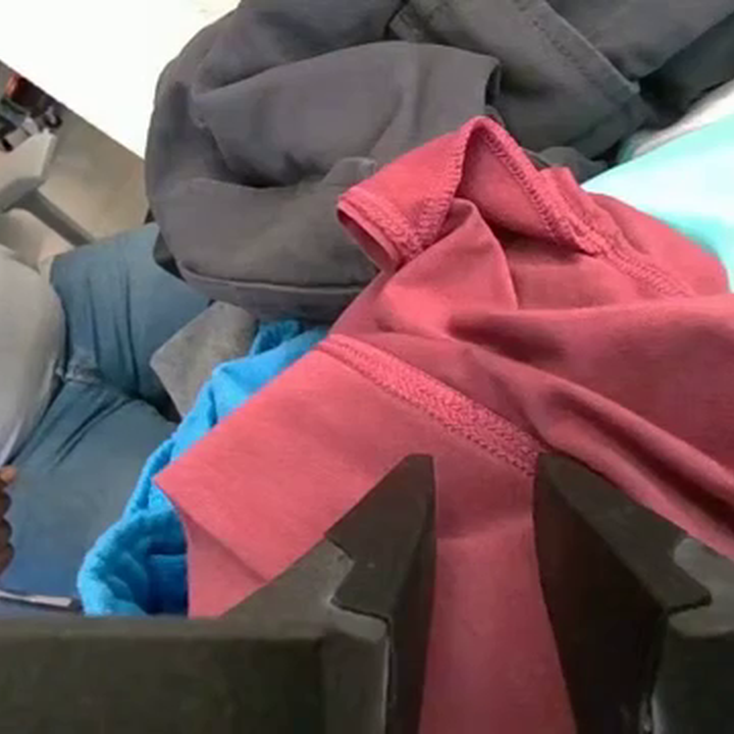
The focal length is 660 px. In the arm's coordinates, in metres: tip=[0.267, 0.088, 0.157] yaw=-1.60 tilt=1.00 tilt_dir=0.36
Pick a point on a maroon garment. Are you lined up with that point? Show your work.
Maroon garment: at (551, 333)
Going straight down, the gripper lands at: (475, 482)
Gap right in the image ≈ 0.015 m
Gap up in the image ≈ 0.024 m
Image right, in the arm's axes = (cos(yaw), sin(yaw)) = (cos(-1.60), sin(-1.60)) = (-0.029, -1.000)
Image up, in the arm's axes = (-sin(yaw), cos(yaw)) = (1.000, -0.029)
Move = gap right × image right + gap up × image up = 0.015 × (-0.029, -1.000) + 0.024 × (1.000, -0.029) = (0.024, -0.016) m
Target = tip + move = (0.267, 0.088) + (0.024, -0.016) = (0.291, 0.072) m
Distance to move = √(0.024² + (-0.016)²) = 0.029 m
Lined up (within 0.02 m)? 0.029 ≥ 0.02, so no
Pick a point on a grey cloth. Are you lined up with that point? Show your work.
Grey cloth: at (315, 84)
Going straight down, the gripper lands at: (475, 482)
Gap right in the image ≈ -0.063 m
Gap up in the image ≈ 0.164 m
Image right, in the arm's axes = (cos(yaw), sin(yaw)) = (cos(-1.60), sin(-1.60)) = (-0.029, -1.000)
Image up, in the arm's axes = (-sin(yaw), cos(yaw)) = (1.000, -0.029)
Move = gap right × image right + gap up × image up = -0.063 × (-0.029, -1.000) + 0.164 × (1.000, -0.029) = (0.166, 0.058) m
Target = tip + move = (0.267, 0.088) + (0.166, 0.058) = (0.433, 0.146) m
Distance to move = √(0.166² + 0.058²) = 0.176 m
Lined up (within 0.02 m)? 0.176 ≥ 0.02, so no
